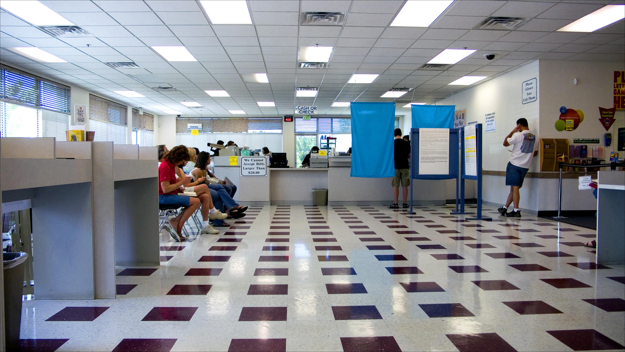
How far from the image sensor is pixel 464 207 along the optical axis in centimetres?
693

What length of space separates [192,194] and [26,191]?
2253mm

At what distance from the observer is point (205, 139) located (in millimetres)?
14836

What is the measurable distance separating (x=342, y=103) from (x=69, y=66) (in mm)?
7478

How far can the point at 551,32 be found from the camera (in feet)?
17.3

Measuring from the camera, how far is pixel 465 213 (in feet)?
21.4

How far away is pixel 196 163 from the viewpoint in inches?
206

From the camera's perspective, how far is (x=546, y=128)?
21.4 ft

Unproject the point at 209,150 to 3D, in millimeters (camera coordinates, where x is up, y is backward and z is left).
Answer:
(1002, -14594, 4101)

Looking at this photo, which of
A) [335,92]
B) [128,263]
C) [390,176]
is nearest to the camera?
[128,263]

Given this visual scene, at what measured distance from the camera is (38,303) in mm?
2258

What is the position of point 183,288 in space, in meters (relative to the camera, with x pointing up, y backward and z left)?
(-0.79, -2.58, 0.91)

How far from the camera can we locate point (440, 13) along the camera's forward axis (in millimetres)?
4668

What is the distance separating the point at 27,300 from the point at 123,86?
26.0 ft

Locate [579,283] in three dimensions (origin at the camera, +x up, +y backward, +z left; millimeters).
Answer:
(-782, -2672, -1951)

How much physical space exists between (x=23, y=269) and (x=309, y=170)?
21.2ft

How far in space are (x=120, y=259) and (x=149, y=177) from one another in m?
0.79

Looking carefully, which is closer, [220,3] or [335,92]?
[220,3]

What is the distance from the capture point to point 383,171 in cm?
691

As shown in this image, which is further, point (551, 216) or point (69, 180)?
point (551, 216)

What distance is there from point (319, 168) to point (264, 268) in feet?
16.4

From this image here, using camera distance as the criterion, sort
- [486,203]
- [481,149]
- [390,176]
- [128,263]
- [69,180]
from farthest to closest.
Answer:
[486,203]
[390,176]
[481,149]
[128,263]
[69,180]

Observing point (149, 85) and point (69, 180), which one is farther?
point (149, 85)
